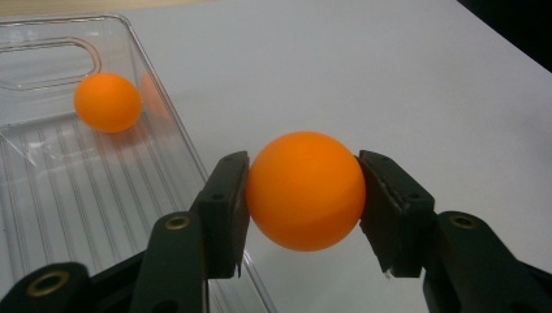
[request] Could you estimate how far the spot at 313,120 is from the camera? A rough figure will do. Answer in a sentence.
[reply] Judging by eye, the spot at 313,120 is 265 millimeters from the camera.
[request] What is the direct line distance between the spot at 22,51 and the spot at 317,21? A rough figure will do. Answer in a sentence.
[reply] The segment joining the spot at 22,51 and the spot at 317,21 has a length of 299 millimeters.
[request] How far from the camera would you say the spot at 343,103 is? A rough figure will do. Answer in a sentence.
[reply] Seen from the camera, the spot at 343,103 lies at a depth of 289 millimeters.
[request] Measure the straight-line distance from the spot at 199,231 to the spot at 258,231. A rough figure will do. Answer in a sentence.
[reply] A string stretched from the spot at 199,231 to the spot at 258,231 would measure 133 millimeters.
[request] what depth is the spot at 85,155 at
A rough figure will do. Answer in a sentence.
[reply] Looking through the camera, the spot at 85,155 is about 191 millimeters away.
